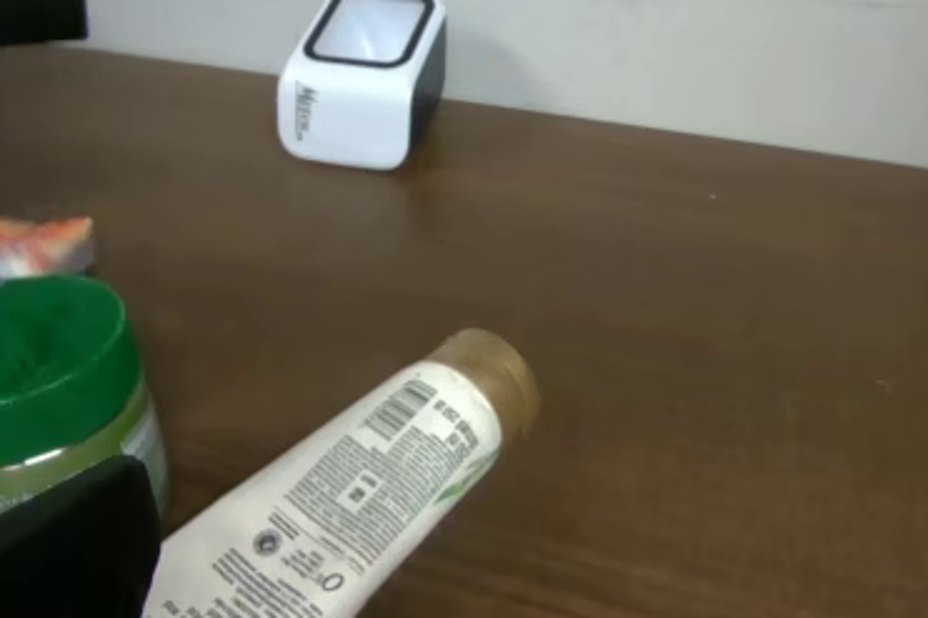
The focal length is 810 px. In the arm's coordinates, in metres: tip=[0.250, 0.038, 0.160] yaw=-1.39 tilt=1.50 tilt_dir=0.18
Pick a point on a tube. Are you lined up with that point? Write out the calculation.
Tube: at (273, 569)
Spot straight below the gripper: below the image
Error right in the image ≈ -0.076 m
Error up in the image ≈ 0.089 m
Image right, in the arm's axes = (cos(yaw), sin(yaw)) = (cos(-1.39), sin(-1.39)) = (0.180, -0.984)
Image up, in the arm's axes = (-sin(yaw), cos(yaw)) = (0.984, 0.180)
Move = error right × image right + error up × image up = -0.076 × (0.180, -0.984) + 0.089 × (0.984, 0.180) = (0.074, 0.091) m
Target = tip + move = (0.250, 0.038) + (0.074, 0.091) = (0.324, 0.129) m
Length of the move = √(0.074² + 0.091²) = 0.117 m
Lined up (within 0.02 m)? 0.117 ≥ 0.02, so no
